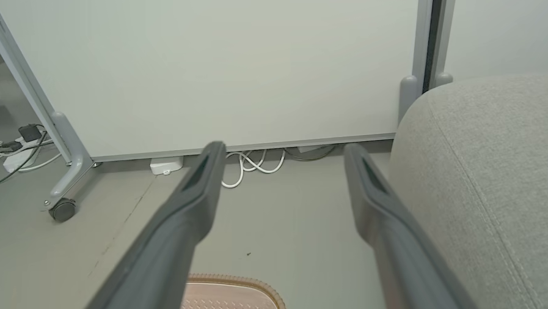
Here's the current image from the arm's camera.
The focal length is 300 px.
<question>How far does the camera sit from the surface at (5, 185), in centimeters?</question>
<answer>103.2 cm</answer>
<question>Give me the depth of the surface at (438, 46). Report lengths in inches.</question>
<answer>25.1 in</answer>
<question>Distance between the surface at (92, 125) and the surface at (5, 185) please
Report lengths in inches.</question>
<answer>18.7 in</answer>
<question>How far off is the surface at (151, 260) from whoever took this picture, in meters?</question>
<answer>0.068 m</answer>
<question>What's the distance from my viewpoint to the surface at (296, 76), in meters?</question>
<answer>0.712 m</answer>
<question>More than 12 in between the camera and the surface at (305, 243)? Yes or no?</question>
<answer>yes</answer>
